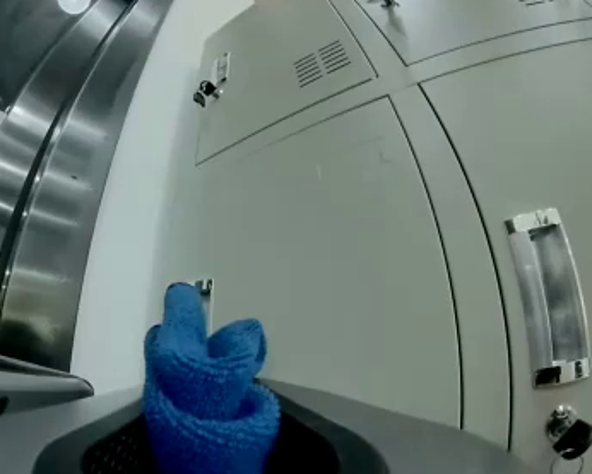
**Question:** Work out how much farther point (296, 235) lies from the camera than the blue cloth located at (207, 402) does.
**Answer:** 171 millimetres

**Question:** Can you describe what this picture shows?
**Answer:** A bunched blue cloth is in front of pale grey metal cabinet doors with handles and keys in their locks, with shiny metal surfaces on the left.

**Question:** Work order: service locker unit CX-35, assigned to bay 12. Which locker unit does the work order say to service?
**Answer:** The work order says to service locker unit CX-35.

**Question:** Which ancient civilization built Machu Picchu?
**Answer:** The Inca

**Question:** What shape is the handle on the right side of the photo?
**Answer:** It is a long, upright rectangle with a recessed middle.

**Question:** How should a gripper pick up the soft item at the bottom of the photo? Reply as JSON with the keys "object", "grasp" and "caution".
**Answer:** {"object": "blue cloth", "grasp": "pinch a raised fold and lift gently", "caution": "keep loose folds from snagging on nearby handles or keys"}

